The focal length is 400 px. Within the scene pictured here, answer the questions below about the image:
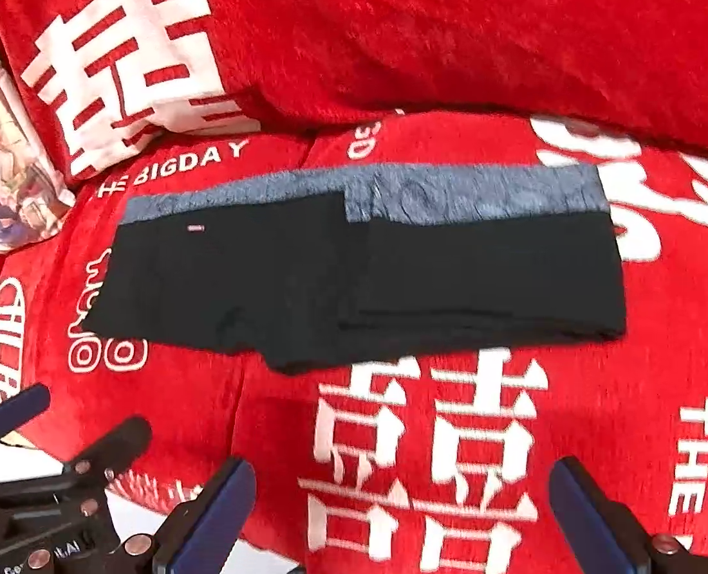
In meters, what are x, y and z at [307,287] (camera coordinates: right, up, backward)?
(-0.045, 0.001, -0.383)

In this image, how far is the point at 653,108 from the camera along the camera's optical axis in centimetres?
30.2

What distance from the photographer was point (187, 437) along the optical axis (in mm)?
396

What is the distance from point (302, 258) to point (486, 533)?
31.2cm

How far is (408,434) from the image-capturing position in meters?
0.318

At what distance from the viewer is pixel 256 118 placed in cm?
48.4

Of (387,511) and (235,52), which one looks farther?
(235,52)

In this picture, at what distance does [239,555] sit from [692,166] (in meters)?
1.178

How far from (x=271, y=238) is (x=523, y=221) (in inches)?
9.83

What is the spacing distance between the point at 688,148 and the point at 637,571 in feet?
1.699

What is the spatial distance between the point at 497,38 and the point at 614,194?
0.200 metres

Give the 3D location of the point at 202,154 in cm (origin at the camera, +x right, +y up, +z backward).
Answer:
(-21.8, 19.6, -52.0)

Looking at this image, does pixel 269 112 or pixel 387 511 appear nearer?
pixel 387 511

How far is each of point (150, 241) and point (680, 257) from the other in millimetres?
599

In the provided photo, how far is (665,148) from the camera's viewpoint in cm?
35.3

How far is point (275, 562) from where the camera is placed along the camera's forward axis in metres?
0.766

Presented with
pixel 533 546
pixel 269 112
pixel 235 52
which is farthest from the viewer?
pixel 269 112

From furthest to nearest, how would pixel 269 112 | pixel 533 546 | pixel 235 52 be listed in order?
1. pixel 269 112
2. pixel 235 52
3. pixel 533 546

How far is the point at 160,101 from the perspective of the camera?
43.5 centimetres

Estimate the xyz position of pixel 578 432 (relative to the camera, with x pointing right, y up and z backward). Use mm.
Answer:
(189, -118, -278)

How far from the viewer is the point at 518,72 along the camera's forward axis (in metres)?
0.336

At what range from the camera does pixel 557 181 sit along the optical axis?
1.031ft

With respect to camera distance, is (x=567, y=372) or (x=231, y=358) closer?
(x=567, y=372)
